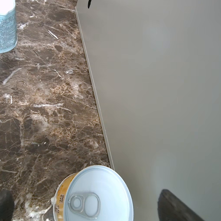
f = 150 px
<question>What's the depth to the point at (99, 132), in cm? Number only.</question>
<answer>25.0</answer>
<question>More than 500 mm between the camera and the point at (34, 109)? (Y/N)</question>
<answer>N</answer>
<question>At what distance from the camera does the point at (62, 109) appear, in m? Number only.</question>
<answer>0.233</answer>
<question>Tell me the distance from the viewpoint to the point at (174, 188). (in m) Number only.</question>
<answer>0.145</answer>
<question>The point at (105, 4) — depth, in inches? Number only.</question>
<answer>9.6</answer>
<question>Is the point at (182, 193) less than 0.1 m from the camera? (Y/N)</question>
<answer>N</answer>
